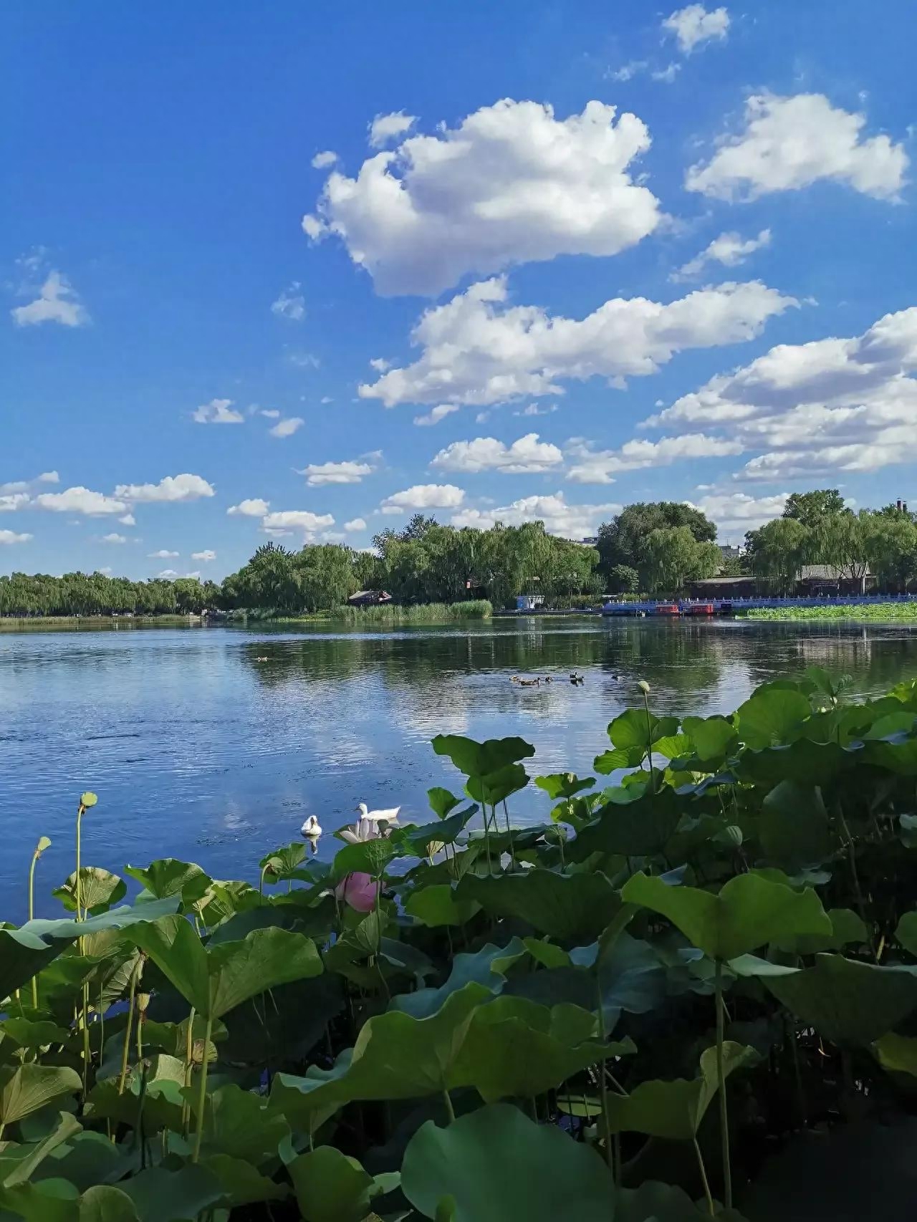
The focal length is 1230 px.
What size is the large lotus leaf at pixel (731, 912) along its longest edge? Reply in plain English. At its longest, the large lotus leaf at pixel (731, 912) measures roughly 45 centimetres.
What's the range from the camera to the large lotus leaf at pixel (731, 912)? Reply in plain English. The scene depth at the large lotus leaf at pixel (731, 912) is 268 centimetres.
